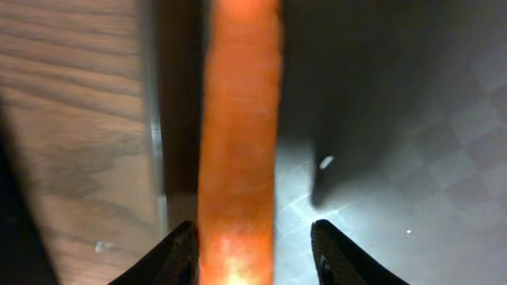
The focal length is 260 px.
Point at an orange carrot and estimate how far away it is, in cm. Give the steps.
Position in the image: (237, 135)
Edges: (201, 140), (275, 143)
Size in pixels = √((275 − 201)² + (143 − 140)²) = 74 px
Actual size ≈ 2.2 cm
Depth = focal length × actual size / size in pixels = 260 × 2.2 / 74 = 7.7 cm
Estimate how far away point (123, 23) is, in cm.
8.4
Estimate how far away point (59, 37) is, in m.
0.090
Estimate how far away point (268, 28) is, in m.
0.068
